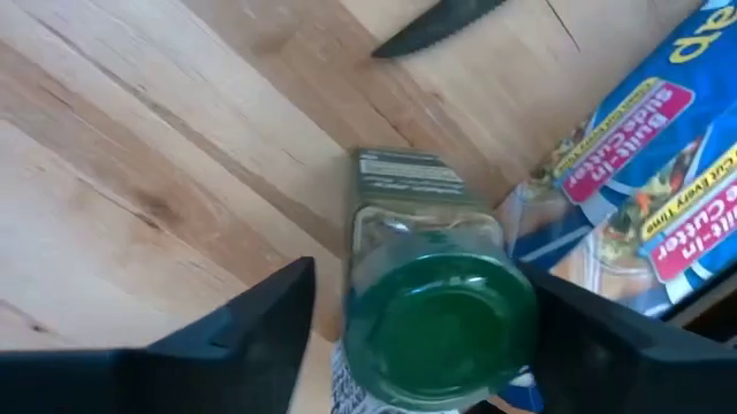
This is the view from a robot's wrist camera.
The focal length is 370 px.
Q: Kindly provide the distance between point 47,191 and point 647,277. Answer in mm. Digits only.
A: 257
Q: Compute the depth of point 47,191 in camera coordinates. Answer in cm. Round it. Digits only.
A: 17
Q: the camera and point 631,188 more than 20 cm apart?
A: No
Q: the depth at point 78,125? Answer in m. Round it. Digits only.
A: 0.16
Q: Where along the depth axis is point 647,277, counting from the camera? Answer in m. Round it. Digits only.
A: 0.14
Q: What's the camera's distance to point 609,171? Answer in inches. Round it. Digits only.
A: 6
